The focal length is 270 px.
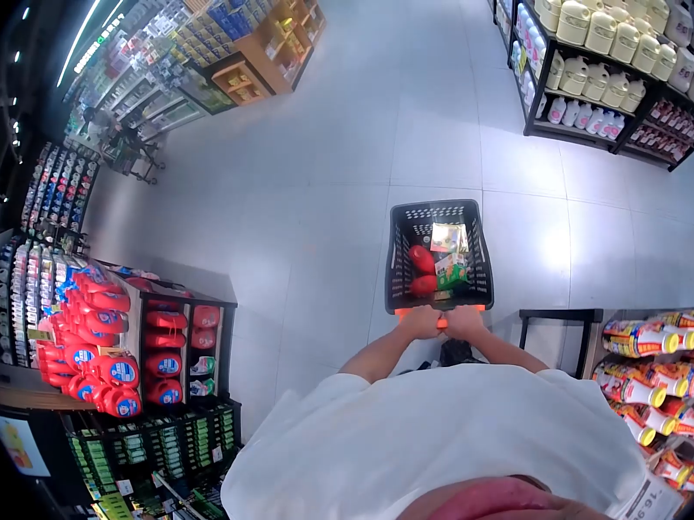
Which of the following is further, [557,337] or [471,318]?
[557,337]

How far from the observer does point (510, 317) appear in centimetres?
126.4

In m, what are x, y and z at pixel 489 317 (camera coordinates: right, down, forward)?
(0.775, 0.327, 1.300)

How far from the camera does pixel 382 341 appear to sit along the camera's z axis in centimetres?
51.3

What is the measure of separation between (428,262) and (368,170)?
85.7 cm

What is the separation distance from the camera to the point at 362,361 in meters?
0.446

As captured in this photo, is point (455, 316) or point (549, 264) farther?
point (549, 264)

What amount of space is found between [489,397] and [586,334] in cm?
53.6

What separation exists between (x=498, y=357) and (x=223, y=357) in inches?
75.49

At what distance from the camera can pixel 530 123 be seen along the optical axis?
4.045 feet

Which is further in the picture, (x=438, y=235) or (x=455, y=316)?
(x=438, y=235)

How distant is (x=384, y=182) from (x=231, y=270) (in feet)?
4.310

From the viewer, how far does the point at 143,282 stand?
1677 millimetres

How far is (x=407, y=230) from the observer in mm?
1255

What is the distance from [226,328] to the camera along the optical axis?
1.817 meters

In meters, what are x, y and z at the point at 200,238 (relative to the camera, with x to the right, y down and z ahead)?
(-1.326, -0.176, 2.163)

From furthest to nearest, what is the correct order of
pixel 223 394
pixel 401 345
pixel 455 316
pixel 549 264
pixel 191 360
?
pixel 223 394
pixel 191 360
pixel 549 264
pixel 455 316
pixel 401 345

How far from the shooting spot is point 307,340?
1.673 meters

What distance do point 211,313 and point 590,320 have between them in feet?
6.692

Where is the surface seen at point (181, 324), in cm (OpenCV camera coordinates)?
(-104.3, 41.6, 141.7)

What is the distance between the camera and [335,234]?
1747mm

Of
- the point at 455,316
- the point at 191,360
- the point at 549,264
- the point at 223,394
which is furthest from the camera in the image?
the point at 223,394

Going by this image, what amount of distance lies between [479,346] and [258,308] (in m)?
1.585
